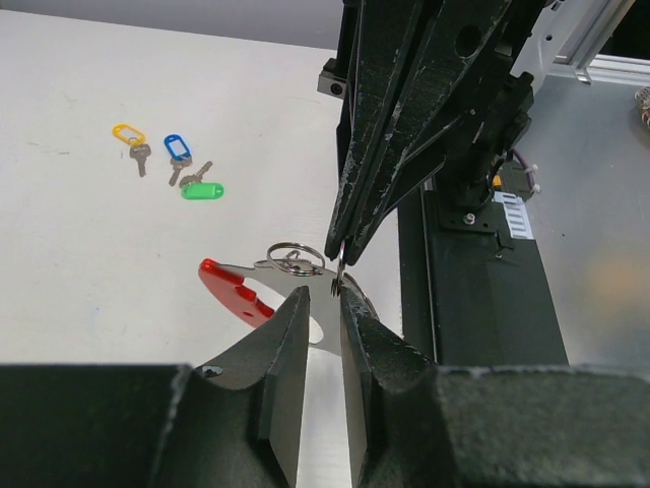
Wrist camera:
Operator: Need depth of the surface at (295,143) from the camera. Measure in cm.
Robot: 52.7
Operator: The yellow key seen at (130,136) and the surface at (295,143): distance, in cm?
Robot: 21.1
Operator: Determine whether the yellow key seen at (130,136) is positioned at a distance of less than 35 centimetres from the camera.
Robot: no
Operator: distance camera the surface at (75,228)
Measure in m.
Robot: 0.428
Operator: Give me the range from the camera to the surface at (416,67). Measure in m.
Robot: 0.128
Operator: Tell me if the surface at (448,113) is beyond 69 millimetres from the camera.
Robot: yes
